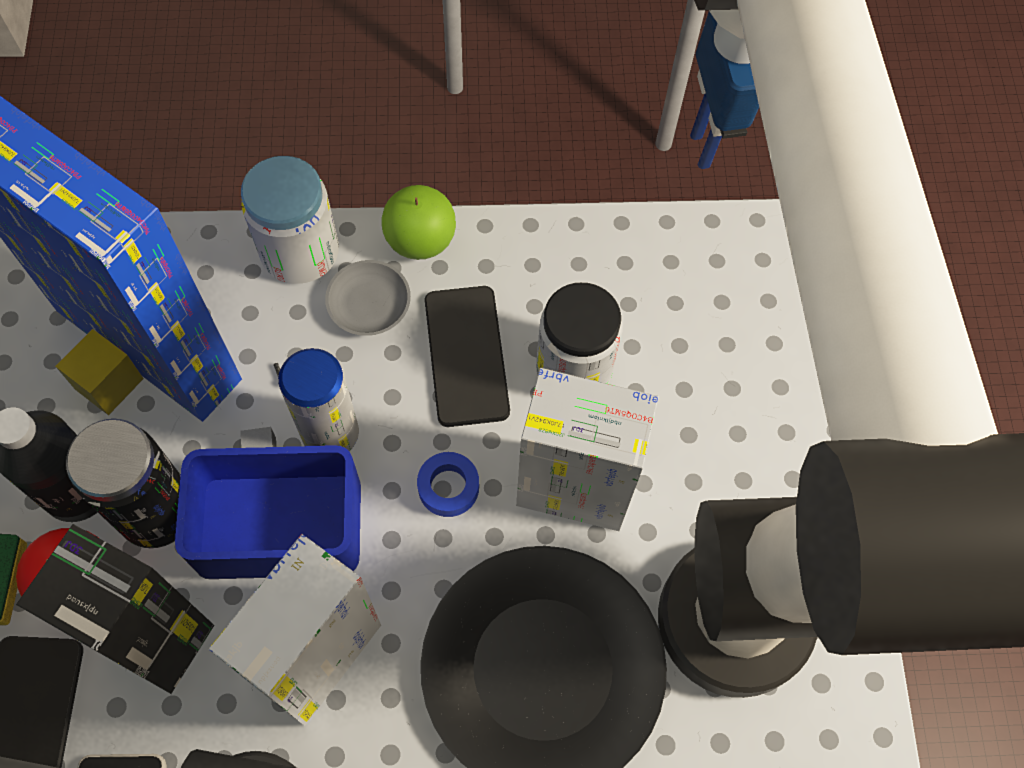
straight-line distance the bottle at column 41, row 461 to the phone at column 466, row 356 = 384 mm
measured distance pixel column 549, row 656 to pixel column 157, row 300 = 437 mm
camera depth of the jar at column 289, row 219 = 1025 mm
